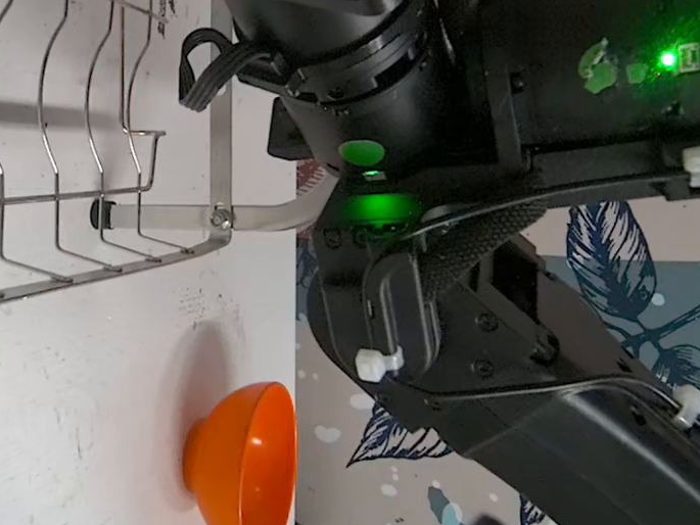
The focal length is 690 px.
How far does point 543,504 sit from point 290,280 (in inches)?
17.70

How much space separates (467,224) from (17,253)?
0.646 ft

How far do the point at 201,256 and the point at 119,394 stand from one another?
134mm

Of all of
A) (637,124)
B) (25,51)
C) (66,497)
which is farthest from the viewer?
(66,497)

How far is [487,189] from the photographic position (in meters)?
0.25

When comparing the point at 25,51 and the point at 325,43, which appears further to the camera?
the point at 25,51

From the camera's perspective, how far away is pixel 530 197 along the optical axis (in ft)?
0.80

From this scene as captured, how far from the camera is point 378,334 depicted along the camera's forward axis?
0.25 meters

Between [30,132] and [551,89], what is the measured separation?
0.720ft

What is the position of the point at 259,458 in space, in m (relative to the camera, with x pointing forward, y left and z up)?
(0.533, 0.071, -0.133)

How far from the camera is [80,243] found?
13.94 inches

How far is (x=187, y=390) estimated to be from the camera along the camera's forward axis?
500 millimetres

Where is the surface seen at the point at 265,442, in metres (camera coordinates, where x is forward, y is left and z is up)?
(0.534, 0.066, -0.122)

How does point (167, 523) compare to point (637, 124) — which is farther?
point (167, 523)

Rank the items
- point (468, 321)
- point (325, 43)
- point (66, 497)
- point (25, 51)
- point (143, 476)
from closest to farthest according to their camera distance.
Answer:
point (325, 43) < point (468, 321) < point (25, 51) < point (66, 497) < point (143, 476)

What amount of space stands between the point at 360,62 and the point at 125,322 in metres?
0.26

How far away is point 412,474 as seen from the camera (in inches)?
31.74

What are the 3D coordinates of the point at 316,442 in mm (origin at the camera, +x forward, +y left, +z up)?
(826, 47, -184)

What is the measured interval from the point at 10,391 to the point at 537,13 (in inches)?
10.30

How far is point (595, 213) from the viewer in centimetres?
73.1

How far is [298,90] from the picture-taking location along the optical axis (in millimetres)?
218

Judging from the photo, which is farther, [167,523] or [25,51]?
[167,523]

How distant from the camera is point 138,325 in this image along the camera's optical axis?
0.42 m
